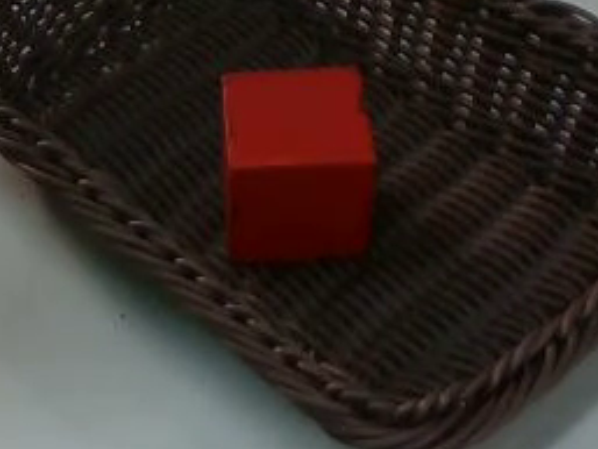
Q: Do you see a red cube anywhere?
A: yes
